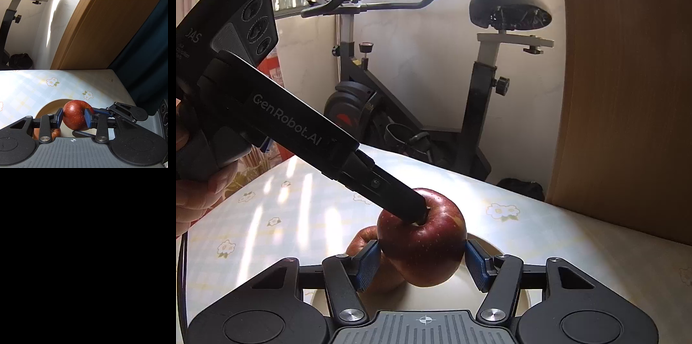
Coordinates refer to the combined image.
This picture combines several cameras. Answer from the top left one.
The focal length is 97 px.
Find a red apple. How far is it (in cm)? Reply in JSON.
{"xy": [77, 115], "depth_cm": 14.2}
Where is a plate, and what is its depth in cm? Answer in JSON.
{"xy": [49, 107], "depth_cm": 22.9}
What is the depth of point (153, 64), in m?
0.38
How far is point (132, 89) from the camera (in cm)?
51.7
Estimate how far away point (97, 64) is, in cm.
46.3
